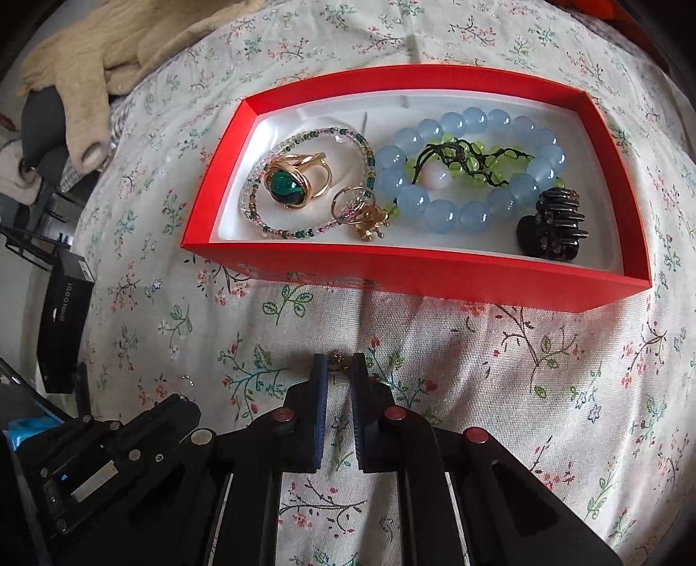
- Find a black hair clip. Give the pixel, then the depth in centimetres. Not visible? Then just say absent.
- (x=553, y=227), 6 cm
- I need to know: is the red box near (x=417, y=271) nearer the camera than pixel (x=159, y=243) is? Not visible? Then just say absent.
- yes
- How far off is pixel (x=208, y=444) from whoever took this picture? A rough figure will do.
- 6 cm
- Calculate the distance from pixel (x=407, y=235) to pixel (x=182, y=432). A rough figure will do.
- 15 cm
